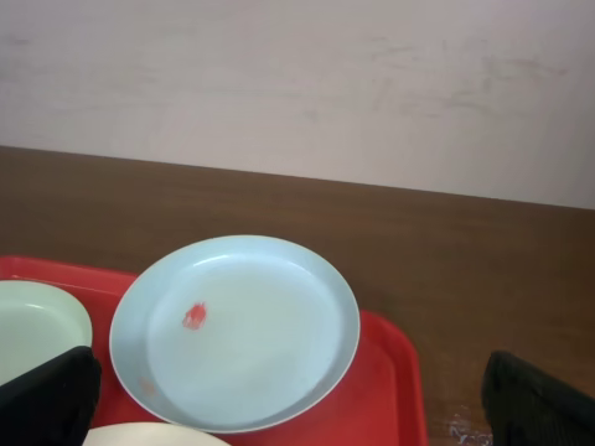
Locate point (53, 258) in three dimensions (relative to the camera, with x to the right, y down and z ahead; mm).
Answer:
(-252, 37, 409)

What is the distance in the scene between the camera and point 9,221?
466 millimetres

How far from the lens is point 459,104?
21.91 inches

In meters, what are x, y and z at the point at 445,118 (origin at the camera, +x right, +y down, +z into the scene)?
(0.208, -0.147, 0.568)

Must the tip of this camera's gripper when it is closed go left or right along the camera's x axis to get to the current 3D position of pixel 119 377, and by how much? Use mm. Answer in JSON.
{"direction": "left", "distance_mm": 115}

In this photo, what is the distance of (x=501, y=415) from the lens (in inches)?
3.46

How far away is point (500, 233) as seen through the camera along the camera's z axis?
1.692ft

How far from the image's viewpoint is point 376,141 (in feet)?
1.96

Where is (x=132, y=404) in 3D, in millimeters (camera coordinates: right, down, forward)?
(-112, 123, 268)

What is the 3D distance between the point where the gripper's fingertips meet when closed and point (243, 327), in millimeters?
241

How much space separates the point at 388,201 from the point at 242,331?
328mm

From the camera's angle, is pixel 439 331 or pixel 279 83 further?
pixel 279 83

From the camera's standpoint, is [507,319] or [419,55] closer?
[507,319]

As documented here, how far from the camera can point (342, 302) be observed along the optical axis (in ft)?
1.09

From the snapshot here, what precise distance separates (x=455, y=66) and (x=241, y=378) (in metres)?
0.47

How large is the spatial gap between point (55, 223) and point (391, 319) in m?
0.40

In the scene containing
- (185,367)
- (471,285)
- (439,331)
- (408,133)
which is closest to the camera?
(185,367)

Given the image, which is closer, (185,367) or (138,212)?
(185,367)

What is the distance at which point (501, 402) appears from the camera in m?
0.09

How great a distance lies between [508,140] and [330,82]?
0.27 meters

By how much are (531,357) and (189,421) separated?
274 mm

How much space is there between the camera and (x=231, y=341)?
315 mm

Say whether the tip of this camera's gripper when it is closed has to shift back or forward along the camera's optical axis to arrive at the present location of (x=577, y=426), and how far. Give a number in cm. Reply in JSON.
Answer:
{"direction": "back", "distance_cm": 2.9}

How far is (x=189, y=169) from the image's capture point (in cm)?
63.8

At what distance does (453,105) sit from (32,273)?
0.54m

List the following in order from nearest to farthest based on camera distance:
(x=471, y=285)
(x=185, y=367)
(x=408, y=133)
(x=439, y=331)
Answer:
(x=185, y=367) → (x=439, y=331) → (x=471, y=285) → (x=408, y=133)

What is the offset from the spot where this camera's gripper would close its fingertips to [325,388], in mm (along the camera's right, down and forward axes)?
(21, 77, 177)
